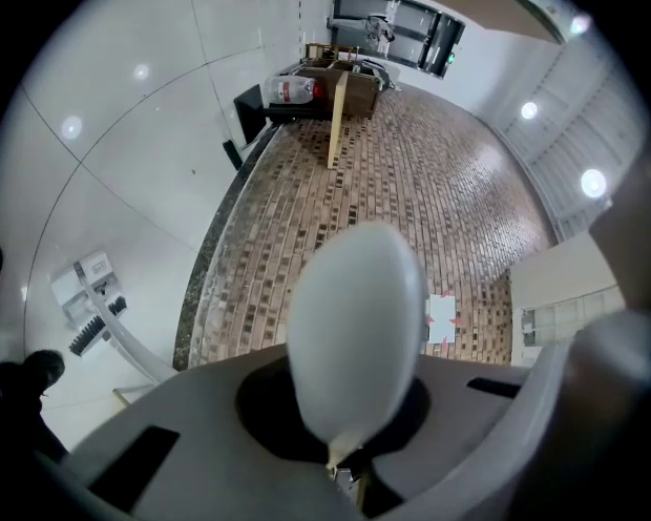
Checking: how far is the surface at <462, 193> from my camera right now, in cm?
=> The surface at <462, 193> sits about 119.9 centimeters away.
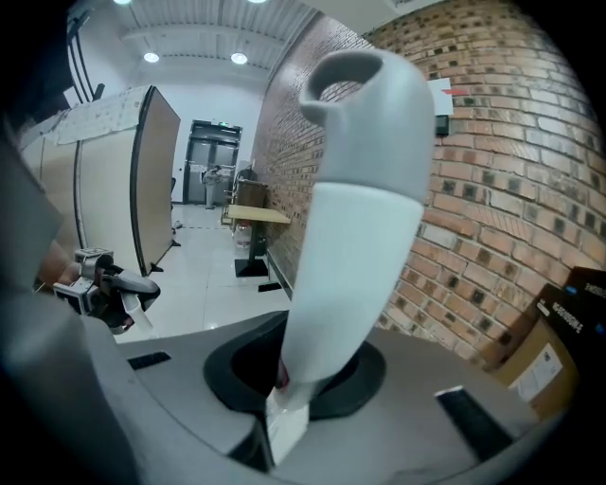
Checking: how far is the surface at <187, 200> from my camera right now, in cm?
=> The surface at <187, 200> sits about 444.1 centimeters away.
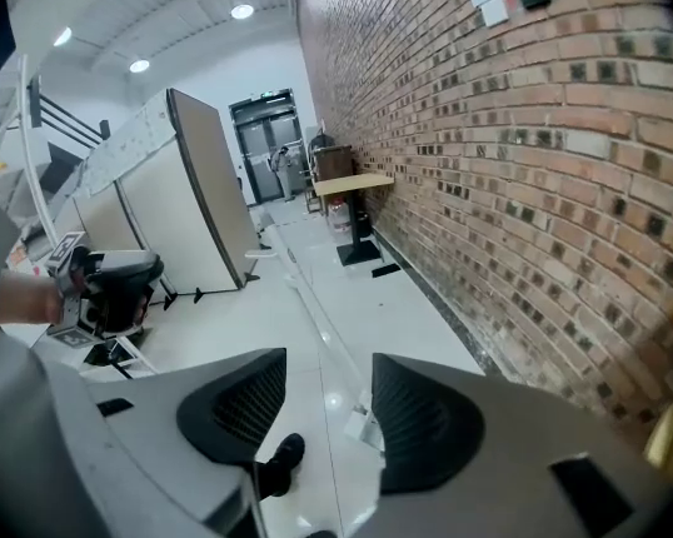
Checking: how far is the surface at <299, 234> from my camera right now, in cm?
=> The surface at <299, 234> sits about 265.0 centimeters away.
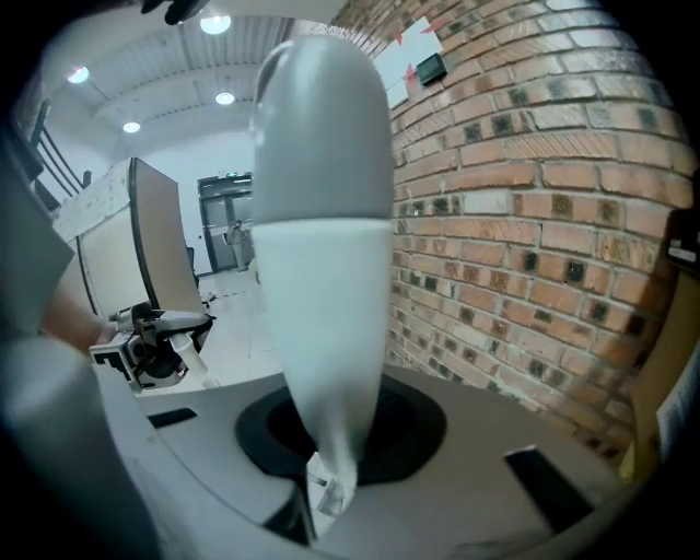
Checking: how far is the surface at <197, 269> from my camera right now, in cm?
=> The surface at <197, 269> sits about 433.6 centimeters away.
